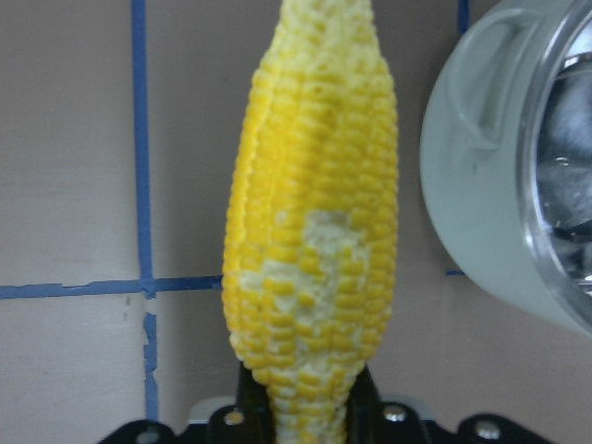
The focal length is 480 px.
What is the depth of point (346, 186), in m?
0.117
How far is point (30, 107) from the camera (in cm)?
35.1
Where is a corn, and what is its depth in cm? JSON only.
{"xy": [313, 222], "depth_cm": 11.7}
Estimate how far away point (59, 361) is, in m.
0.374
